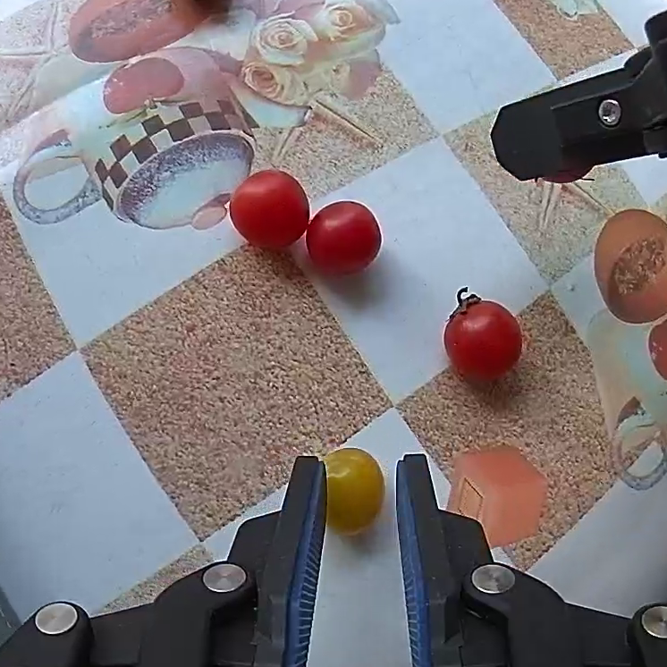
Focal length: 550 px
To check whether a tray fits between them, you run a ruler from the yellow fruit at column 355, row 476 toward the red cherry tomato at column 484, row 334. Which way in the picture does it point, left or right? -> right
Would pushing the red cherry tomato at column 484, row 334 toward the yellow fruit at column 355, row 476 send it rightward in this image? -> no
